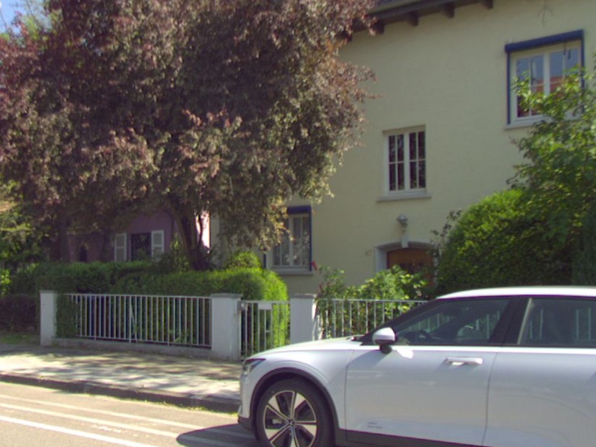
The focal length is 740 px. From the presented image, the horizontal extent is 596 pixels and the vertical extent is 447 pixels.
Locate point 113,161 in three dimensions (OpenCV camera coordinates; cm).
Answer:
(-315, -104, 1232)

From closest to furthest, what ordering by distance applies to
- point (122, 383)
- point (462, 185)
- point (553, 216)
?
1. point (122, 383)
2. point (553, 216)
3. point (462, 185)

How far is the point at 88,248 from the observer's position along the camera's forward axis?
3155cm

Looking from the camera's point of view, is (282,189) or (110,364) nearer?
(110,364)

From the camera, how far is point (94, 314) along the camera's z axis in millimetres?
15090

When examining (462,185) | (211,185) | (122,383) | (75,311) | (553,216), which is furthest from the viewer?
(462,185)

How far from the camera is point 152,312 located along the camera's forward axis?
44.8 feet

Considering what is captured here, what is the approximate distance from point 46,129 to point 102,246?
20.0 metres

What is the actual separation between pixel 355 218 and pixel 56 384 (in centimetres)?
939

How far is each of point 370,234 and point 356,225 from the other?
1.38ft

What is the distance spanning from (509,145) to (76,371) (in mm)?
10024

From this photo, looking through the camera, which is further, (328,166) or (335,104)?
(328,166)

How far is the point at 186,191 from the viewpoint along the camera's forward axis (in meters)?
12.4

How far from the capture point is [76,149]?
40.8ft

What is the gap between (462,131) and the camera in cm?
1686

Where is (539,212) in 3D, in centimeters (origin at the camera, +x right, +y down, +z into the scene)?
(351, -14, 1188)

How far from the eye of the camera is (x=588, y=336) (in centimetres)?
518

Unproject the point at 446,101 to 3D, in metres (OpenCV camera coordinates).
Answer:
(3.12, -2.56, 17.06)

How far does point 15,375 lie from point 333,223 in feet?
30.5

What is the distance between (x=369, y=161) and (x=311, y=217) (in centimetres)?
193

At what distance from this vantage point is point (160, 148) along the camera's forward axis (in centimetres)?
1267

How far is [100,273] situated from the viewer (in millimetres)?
25638
